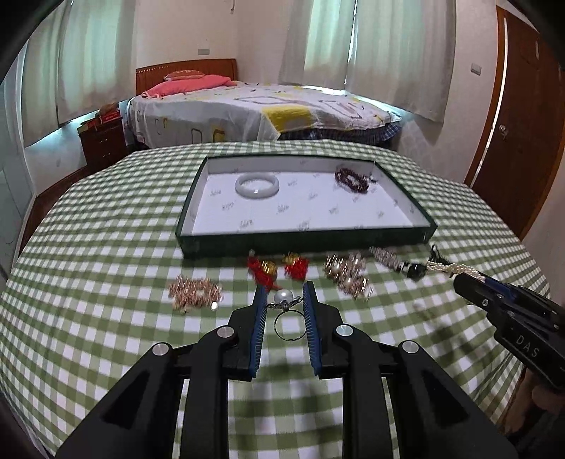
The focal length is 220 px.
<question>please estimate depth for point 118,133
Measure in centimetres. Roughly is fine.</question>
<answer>139 cm</answer>
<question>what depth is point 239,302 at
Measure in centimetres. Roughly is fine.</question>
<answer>19 cm</answer>
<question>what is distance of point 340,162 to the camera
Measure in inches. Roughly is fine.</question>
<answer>15 in</answer>
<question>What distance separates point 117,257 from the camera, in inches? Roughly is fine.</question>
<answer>8 in</answer>
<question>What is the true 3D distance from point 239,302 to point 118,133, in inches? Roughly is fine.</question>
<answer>86 in</answer>
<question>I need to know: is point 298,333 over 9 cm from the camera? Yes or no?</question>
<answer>Yes</answer>
